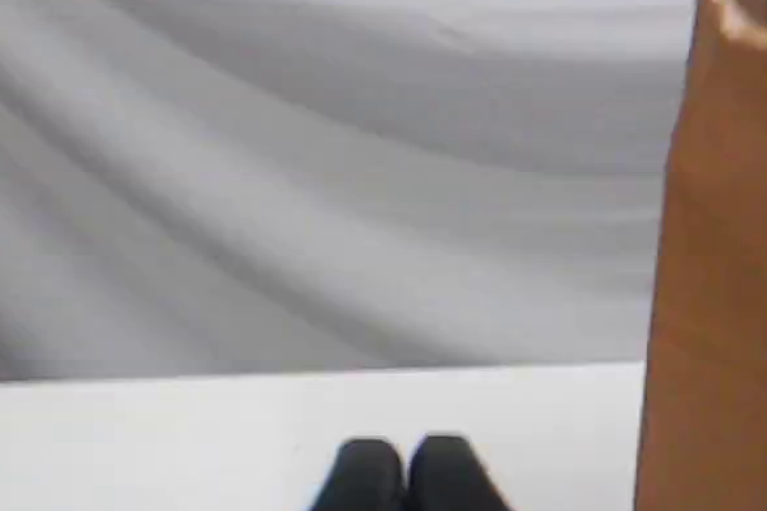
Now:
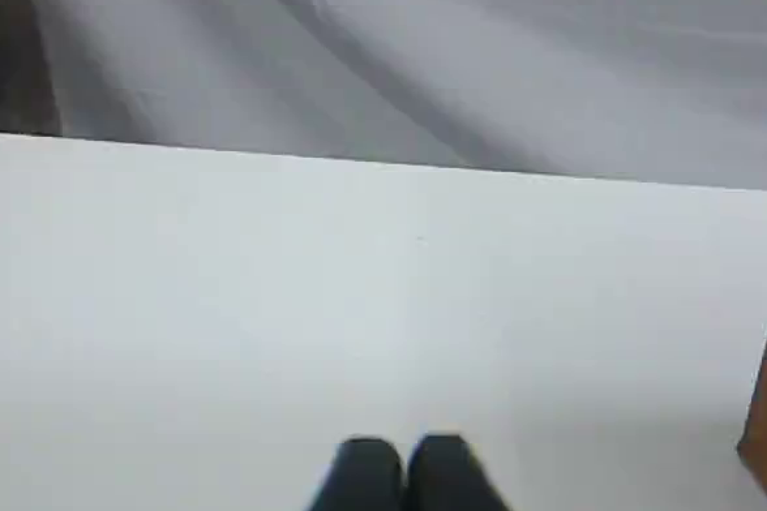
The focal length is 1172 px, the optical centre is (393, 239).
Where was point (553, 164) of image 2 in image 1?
[432, 343]
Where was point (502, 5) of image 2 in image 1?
[362, 199]
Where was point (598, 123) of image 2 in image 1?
[468, 298]
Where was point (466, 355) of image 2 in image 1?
out of view
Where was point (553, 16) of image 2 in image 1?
[411, 203]
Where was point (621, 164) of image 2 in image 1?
[496, 335]
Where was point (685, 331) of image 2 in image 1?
out of view
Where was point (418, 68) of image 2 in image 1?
[288, 267]
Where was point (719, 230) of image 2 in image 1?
[583, 405]
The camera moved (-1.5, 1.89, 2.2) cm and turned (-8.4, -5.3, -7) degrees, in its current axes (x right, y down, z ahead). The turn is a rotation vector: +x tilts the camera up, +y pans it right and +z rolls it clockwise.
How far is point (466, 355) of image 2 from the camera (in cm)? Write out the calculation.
In image 1: out of view, so can't triangulate
Depth ≈ 52.4 cm
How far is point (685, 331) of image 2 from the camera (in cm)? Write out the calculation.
In image 1: out of view, so can't triangulate
Depth ≈ 55.6 cm
